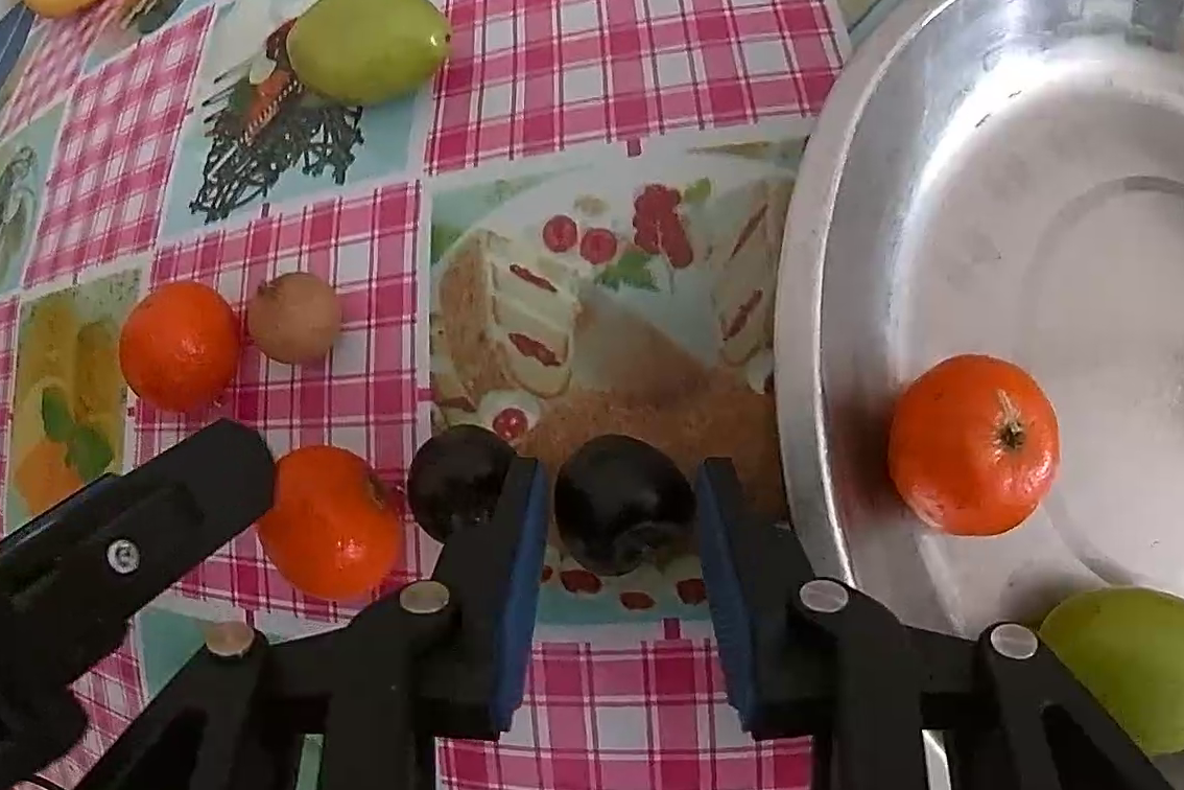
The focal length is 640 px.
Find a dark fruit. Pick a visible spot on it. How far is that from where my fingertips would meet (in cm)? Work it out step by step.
Where the fingertips would meet: at (619, 488), depth ≈ 12.9 cm
Dark fruit: at (619, 492), depth ≈ 12.3 cm
Forward = object depth - fingertip depth = 12.3 - 12.9 = -0.6 cm
Right of the fingertips ≈ 0.0 cm
Down from the fingertips ≈ -0.1 cm
Distance = sqrt(forward^2 + right^2 + down^2) = sqrt((-0.6)^2 + 0.0^2 + (-0.1)^2) = 0.6 cm
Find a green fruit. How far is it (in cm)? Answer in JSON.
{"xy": [370, 40], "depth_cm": 16.2}
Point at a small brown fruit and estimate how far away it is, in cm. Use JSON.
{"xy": [294, 308], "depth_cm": 15.2}
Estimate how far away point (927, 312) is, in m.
0.139
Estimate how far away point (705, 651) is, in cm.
13.0
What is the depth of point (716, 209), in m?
0.158
